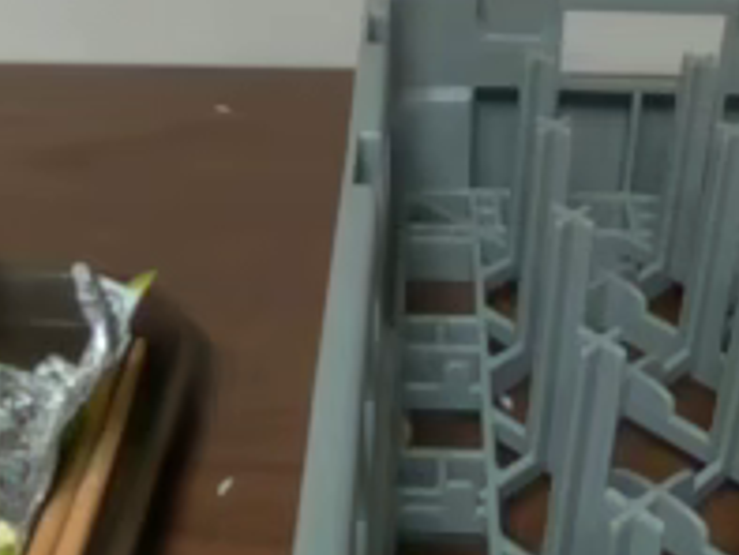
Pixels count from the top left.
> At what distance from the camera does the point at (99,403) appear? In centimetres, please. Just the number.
36.6
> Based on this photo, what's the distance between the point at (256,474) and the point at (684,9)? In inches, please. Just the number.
8.8
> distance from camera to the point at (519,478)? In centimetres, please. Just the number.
35.0
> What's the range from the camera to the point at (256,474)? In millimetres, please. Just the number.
364
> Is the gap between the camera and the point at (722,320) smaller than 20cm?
No.
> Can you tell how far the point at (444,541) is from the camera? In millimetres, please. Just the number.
334
